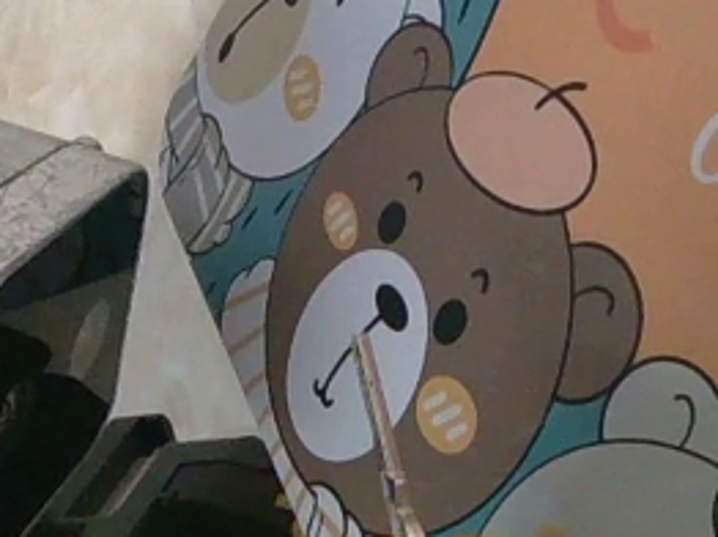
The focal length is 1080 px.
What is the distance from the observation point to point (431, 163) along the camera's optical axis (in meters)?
0.117

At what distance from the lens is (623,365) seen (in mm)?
92

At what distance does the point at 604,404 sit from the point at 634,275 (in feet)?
0.038

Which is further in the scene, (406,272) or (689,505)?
(406,272)

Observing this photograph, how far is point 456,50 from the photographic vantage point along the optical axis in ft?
0.380

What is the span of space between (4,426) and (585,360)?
0.195 feet

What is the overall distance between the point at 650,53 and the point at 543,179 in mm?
16

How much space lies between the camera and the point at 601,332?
0.310 ft

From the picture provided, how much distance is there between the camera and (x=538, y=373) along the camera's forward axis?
10.0 centimetres

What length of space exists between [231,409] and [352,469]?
15.8 cm

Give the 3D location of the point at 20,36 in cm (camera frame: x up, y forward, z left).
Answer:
(9.3, 43.5, 13.5)

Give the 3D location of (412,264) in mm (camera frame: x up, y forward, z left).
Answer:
(1, 118, -6)

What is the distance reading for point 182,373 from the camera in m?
0.301

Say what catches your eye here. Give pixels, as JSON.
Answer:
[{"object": "key", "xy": [385, 450]}]

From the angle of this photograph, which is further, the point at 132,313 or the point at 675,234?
the point at 132,313

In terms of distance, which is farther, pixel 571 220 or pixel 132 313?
pixel 132 313

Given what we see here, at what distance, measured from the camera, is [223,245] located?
0.156 m

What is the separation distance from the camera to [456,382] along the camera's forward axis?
11.0 centimetres
